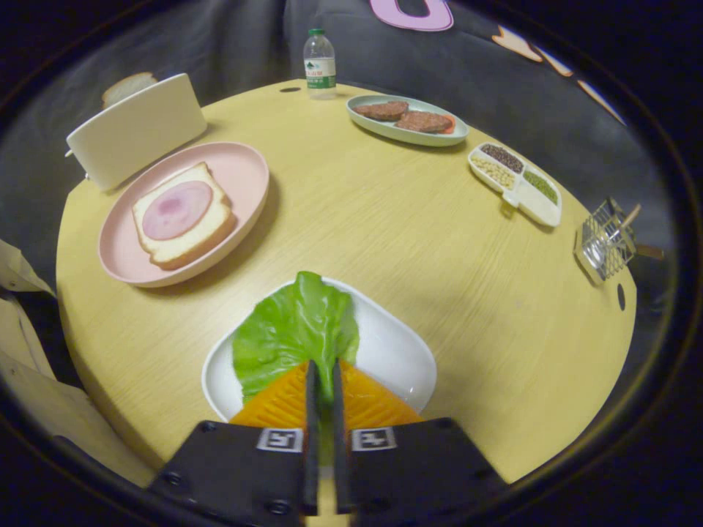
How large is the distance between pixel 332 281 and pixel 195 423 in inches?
7.42

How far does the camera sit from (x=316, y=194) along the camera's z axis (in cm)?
25.5

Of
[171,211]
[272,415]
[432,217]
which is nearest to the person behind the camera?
[272,415]

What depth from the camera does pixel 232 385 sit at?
0.138 metres

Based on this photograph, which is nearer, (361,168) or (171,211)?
(171,211)

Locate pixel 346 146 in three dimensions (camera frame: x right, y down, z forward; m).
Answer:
(-0.004, -0.194, 0.307)

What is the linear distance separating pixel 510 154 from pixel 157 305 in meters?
0.553

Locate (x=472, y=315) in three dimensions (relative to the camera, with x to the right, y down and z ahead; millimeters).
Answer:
(111, 52, 193)

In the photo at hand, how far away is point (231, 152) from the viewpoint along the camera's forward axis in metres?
0.236

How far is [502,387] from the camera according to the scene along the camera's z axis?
0.158 meters

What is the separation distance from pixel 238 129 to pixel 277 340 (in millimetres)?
416

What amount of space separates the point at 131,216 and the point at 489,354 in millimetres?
425

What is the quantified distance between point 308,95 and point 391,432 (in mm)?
601

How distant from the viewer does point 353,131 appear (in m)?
0.330

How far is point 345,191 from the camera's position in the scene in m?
0.259

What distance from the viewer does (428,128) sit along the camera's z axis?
31.3 centimetres

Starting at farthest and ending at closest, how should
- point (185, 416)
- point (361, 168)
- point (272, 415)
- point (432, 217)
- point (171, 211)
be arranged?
point (361, 168)
point (432, 217)
point (171, 211)
point (185, 416)
point (272, 415)

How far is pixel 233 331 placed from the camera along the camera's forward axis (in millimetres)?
160

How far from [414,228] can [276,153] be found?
8.87 inches

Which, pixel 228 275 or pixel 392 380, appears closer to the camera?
pixel 392 380

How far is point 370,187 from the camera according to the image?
0.866 ft

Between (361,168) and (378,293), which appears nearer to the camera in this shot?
(378,293)

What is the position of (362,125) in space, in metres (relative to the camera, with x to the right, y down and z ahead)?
(0.023, -0.240, 0.308)
